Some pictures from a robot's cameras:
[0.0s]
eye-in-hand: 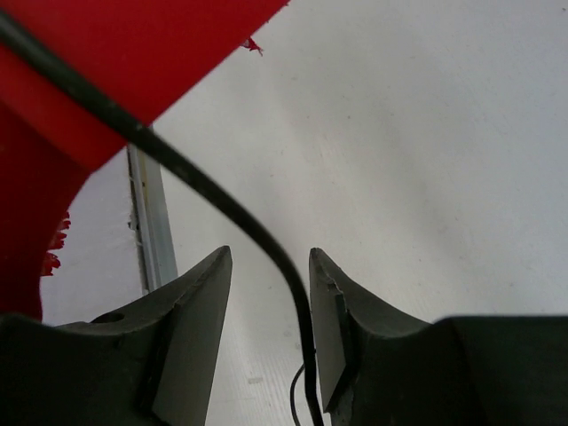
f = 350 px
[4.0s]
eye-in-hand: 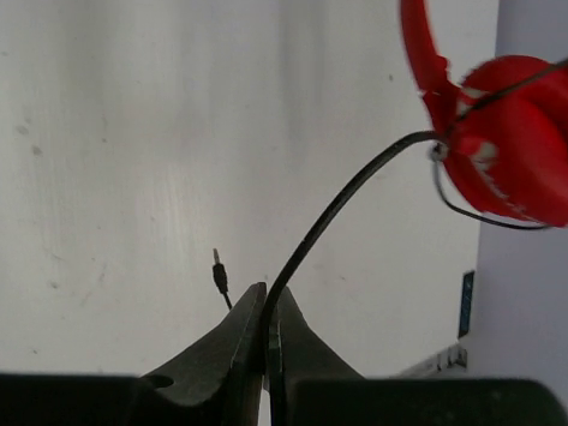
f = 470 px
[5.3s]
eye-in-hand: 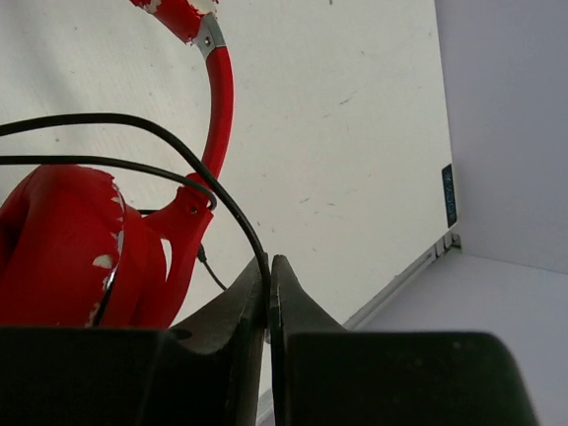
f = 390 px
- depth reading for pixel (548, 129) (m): 0.53
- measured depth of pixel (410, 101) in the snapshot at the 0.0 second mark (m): 0.41
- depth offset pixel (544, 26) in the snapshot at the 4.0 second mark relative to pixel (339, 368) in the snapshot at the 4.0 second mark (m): 0.52
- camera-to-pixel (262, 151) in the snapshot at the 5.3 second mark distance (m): 0.41
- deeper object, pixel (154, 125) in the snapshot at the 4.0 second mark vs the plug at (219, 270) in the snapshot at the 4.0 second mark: plug at (219, 270) in the snapshot at the 4.0 second mark
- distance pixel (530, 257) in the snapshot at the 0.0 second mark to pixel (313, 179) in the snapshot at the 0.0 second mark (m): 0.23
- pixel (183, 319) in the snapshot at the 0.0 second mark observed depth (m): 0.08
